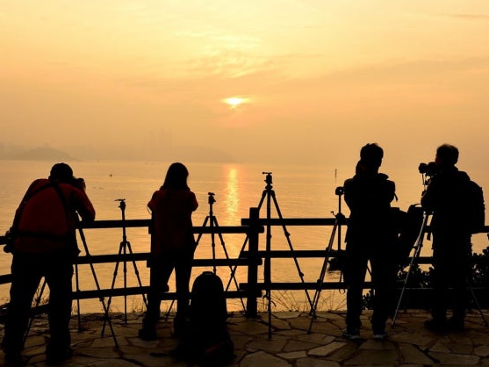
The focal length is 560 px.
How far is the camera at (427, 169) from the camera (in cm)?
716.4
